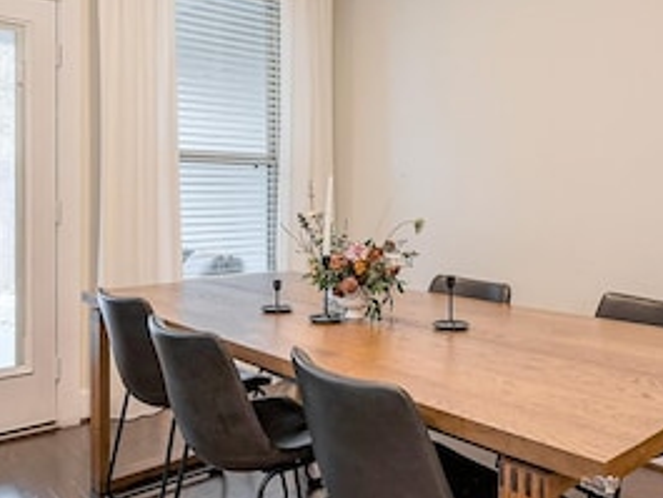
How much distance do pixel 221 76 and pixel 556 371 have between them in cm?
318

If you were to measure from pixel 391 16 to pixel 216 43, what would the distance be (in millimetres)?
1132

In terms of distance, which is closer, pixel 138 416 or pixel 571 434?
pixel 571 434

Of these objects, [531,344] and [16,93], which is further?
[16,93]

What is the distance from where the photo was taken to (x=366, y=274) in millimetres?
2072

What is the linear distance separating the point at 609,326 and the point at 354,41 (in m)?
3.05

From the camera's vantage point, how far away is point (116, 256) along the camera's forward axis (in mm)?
3676

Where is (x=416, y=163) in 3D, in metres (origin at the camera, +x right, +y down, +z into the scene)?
(0.55, -0.54, 4.05)

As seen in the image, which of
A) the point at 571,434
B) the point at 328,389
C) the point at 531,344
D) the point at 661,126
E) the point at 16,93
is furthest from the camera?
the point at 16,93

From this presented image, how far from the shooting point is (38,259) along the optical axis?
3.52m

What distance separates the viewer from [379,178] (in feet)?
14.4

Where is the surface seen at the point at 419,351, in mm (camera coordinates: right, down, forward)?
(248, 271, 1810)

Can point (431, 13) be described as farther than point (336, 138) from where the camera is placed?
No

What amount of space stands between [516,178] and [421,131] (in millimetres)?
788

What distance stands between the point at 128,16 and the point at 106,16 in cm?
12

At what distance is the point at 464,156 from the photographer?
3.73m

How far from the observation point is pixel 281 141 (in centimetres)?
436

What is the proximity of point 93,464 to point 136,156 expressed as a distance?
161 cm

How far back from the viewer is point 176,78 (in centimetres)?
384

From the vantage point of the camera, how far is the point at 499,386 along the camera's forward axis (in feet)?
4.81

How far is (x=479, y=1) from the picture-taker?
3.56 metres

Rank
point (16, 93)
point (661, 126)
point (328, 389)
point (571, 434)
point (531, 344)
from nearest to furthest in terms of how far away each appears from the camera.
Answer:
point (571, 434) → point (328, 389) → point (531, 344) → point (661, 126) → point (16, 93)

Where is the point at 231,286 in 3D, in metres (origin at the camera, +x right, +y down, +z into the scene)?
(-0.42, 0.15, 2.97)
